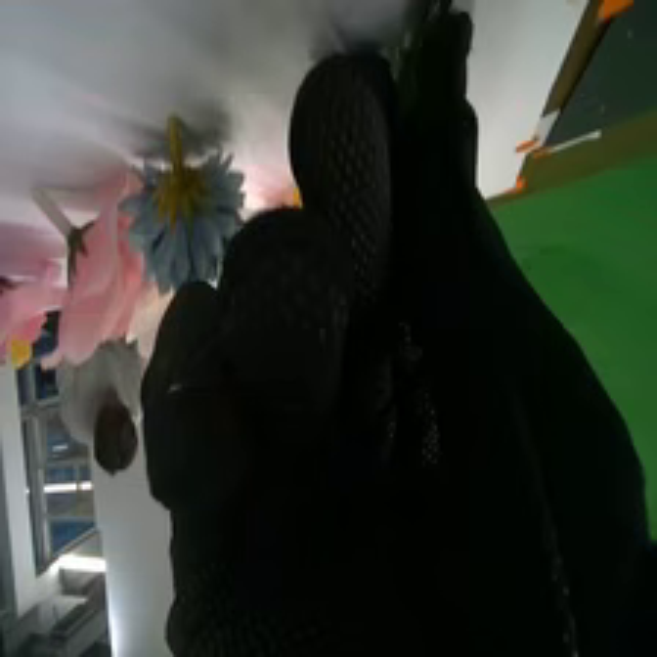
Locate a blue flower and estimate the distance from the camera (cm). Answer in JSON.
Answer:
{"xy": [186, 221], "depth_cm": 10.0}

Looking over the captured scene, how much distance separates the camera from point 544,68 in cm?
11.9

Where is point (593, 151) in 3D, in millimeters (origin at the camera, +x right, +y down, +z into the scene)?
(184, -69, 231)

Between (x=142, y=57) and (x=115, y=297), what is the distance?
0.178 ft

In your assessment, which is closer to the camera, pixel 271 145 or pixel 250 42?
pixel 250 42

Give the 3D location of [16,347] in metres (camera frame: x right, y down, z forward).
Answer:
(-0.153, 0.006, 0.159)

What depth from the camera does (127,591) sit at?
267.8 centimetres

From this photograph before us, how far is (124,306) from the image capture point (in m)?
0.119

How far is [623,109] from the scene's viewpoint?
17.3cm

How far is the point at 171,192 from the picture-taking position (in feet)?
0.332

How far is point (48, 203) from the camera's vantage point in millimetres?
116

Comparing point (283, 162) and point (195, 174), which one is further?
point (283, 162)

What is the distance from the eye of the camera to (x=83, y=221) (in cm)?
13.1

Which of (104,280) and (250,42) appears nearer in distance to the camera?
(250,42)

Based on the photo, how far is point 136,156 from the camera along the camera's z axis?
4.39 inches

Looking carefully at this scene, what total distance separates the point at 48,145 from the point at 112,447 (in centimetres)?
165.5

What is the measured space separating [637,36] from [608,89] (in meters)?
0.034

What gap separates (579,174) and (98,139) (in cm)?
34.8
